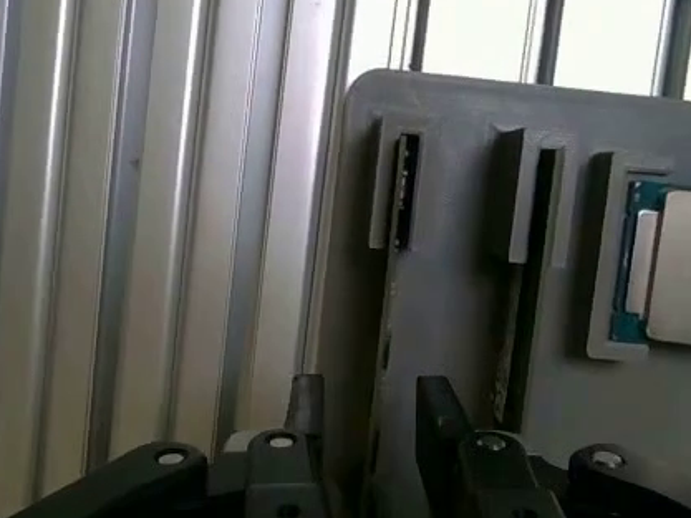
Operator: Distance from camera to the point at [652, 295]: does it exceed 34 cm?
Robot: No.
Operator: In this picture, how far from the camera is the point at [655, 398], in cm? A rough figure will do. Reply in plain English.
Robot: From the lens, the point at [655, 398] is about 20 cm away.
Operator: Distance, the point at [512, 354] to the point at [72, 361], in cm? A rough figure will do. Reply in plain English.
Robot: The Euclidean distance from the point at [512, 354] to the point at [72, 361] measures 13 cm.
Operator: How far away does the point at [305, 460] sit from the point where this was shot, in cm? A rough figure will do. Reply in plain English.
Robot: The point at [305, 460] appears at a camera distance of 11 cm.
